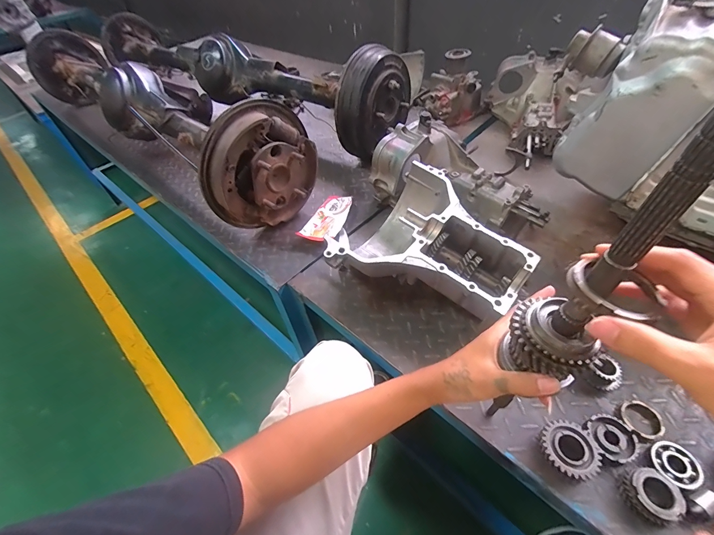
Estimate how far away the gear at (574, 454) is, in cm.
41.6
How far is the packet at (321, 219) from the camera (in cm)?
76.2
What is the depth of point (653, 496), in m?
0.365
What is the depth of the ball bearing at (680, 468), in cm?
40.0
